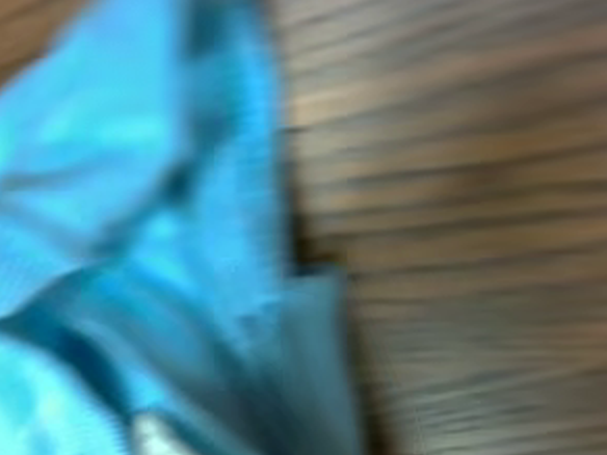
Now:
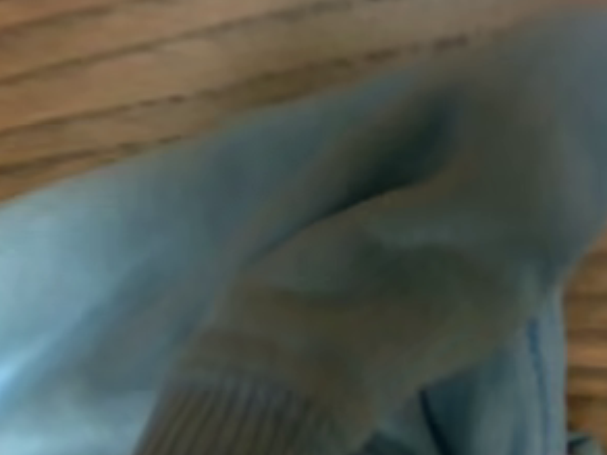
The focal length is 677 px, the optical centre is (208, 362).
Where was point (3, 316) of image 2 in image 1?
out of view
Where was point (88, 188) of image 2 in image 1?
out of view
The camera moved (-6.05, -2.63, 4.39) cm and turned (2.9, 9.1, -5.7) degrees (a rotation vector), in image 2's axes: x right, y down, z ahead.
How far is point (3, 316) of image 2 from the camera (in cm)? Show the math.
Match in image 1: out of view, so can't triangulate
Depth ≈ 11.8 cm
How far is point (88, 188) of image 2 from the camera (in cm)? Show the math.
Match in image 1: out of view, so can't triangulate
Depth ≈ 11.7 cm
